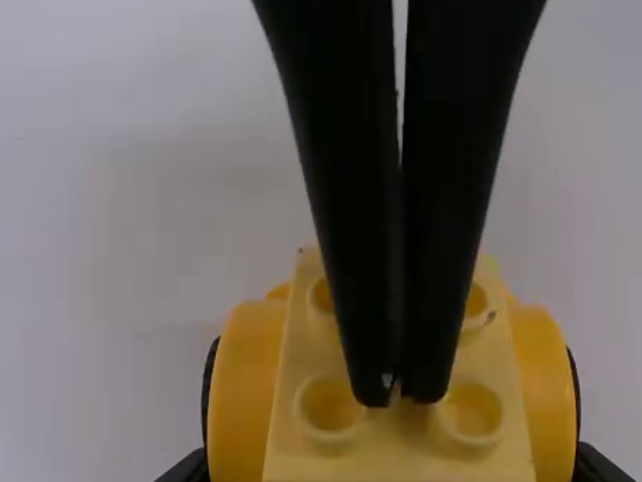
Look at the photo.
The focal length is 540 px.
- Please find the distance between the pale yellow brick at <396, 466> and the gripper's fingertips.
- 3.8cm.
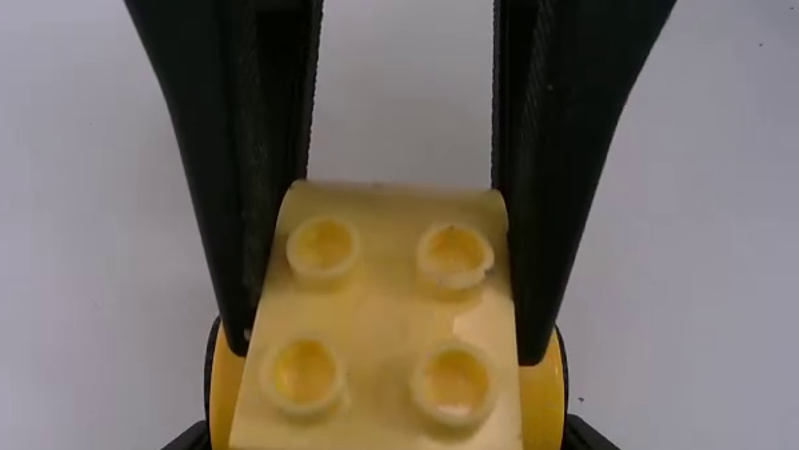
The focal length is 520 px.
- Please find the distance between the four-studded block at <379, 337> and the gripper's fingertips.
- 3.6cm.
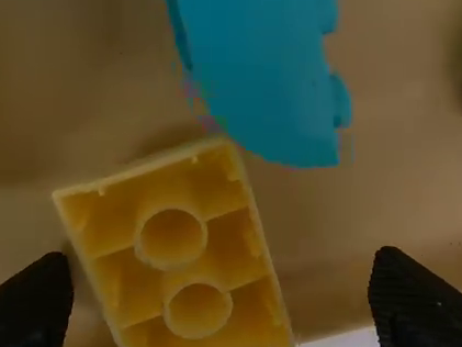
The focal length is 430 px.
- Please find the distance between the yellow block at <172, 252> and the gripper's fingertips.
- 1.9cm.
